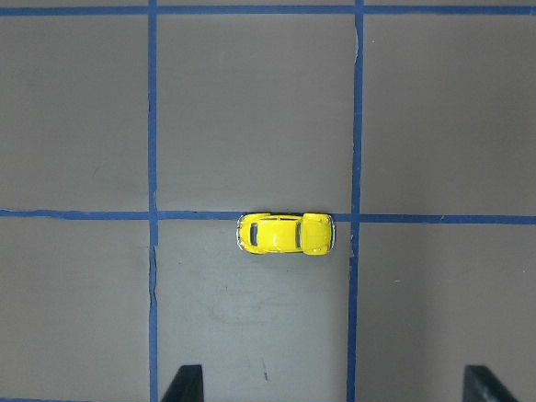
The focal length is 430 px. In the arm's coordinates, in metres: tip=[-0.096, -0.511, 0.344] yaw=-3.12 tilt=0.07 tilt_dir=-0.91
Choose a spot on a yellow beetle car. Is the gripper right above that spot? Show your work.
Yellow beetle car: pixel (307, 234)
Spot straight below the gripper: (319, 257)
Error right in the picture ≈ -0.013 m
Error up in the picture ≈ 0.028 m
Picture right, in the arm's axes = (cos(yaw), sin(yaw)) = (cos(-3.12), sin(-3.12)) = (-1.000, -0.022)
Picture up, in the arm's axes = (-sin(yaw), cos(yaw)) = (0.022, -1.000)
Move = error right × picture right + error up × picture up = -0.013 × (-1.000, -0.022) + 0.028 × (0.022, -1.000) = (0.014, -0.028) m
Target = tip + move = (-0.096, -0.511) + (0.014, -0.028) = (-0.082, -0.539) m
Distance to move = √(0.014² + (-0.028)²) = 0.031 m
Lined up (within 0.02 m)? 0.031 ≥ 0.02, so no
